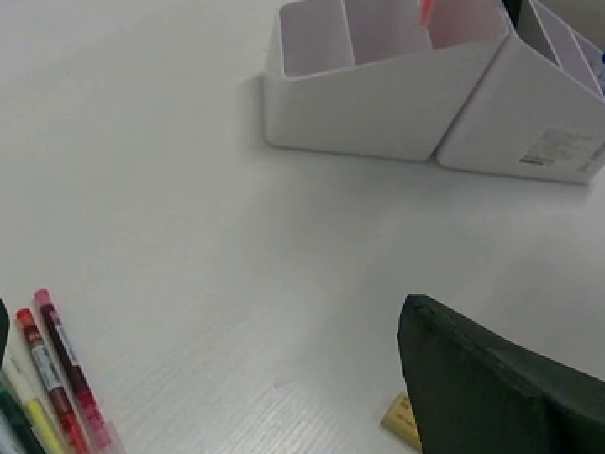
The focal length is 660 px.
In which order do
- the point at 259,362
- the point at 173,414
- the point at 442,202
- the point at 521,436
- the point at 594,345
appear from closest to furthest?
1. the point at 521,436
2. the point at 173,414
3. the point at 259,362
4. the point at 594,345
5. the point at 442,202

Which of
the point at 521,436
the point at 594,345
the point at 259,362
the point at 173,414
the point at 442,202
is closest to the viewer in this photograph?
the point at 521,436

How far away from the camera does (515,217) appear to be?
1.800ft

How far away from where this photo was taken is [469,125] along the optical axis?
0.525m

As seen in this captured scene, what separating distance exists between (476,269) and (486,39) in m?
0.165

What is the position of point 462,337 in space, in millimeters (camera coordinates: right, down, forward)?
(27, 19, 117)

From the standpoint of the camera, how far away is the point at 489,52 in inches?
18.54

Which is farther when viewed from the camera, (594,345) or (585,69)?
(585,69)

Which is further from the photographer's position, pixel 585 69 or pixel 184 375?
pixel 585 69

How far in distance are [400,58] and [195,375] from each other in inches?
10.15

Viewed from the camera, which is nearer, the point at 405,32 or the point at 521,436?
the point at 521,436

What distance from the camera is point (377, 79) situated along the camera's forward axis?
48.3 centimetres

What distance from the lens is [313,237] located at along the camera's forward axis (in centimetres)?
48.7

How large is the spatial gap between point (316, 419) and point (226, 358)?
6.7 centimetres

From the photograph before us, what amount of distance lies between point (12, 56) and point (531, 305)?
1.493ft

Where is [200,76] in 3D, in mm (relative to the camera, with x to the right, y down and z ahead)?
(-89, -130, 563)

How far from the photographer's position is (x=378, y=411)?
0.417m

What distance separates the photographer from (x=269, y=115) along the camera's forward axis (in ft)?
1.713

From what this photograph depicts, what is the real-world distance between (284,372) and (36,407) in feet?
0.499

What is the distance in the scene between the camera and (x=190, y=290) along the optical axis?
43.5cm

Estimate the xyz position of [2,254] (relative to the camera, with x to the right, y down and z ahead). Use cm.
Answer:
(-19.8, 1.8, 41.4)

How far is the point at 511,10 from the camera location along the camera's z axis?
49.4 centimetres

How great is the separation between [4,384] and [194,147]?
23.2 cm
